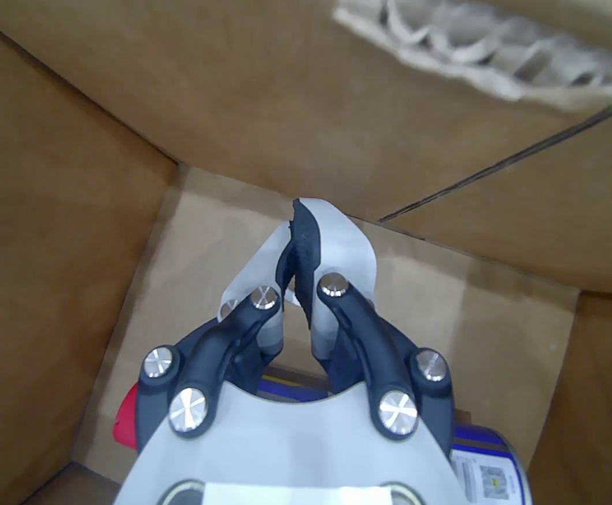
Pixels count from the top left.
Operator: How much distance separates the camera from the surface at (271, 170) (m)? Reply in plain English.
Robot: Depth: 0.132 m.
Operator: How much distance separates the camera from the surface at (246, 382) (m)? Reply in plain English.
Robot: Depth: 0.083 m.
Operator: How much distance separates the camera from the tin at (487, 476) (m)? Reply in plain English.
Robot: Depth: 0.120 m.
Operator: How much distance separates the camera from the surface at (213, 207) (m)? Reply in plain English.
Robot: Depth: 0.184 m.
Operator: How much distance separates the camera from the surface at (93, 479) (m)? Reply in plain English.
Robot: Depth: 0.179 m.
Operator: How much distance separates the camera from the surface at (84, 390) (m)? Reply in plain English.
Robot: Depth: 0.176 m.
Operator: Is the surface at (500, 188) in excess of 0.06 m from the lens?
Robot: yes
